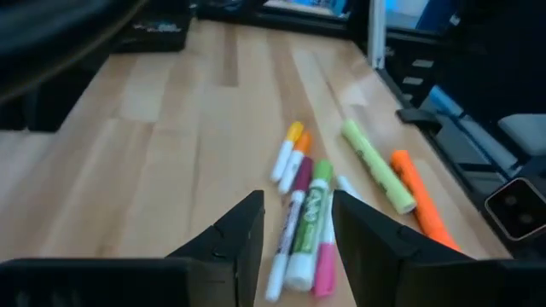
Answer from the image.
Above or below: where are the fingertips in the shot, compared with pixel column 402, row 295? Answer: Above
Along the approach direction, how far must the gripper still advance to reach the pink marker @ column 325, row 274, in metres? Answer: 0.05 metres
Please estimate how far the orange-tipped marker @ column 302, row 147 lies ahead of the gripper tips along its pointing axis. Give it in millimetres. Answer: 166 millimetres
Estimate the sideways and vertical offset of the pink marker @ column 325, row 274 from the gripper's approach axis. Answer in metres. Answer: Right by 0.02 metres, down by 0.08 metres
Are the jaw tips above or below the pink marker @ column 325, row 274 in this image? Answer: Above
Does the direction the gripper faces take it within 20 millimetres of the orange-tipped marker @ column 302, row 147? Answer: No
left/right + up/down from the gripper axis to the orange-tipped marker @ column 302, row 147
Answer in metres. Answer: Right by 0.02 metres, down by 0.03 metres
